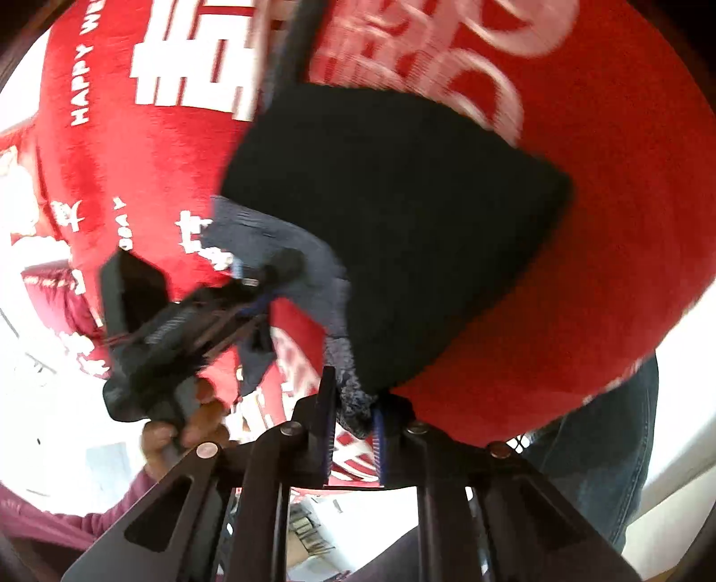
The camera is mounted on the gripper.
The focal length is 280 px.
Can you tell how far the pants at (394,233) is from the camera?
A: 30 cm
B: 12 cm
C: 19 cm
B
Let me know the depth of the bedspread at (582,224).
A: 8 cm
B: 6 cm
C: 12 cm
A
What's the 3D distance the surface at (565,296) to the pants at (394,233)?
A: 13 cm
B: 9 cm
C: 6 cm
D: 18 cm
B
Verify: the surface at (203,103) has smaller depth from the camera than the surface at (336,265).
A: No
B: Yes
A
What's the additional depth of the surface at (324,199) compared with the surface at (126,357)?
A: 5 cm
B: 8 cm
A
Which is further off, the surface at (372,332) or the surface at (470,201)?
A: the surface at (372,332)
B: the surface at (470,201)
A
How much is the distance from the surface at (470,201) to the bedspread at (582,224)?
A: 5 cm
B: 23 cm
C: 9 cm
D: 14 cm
A
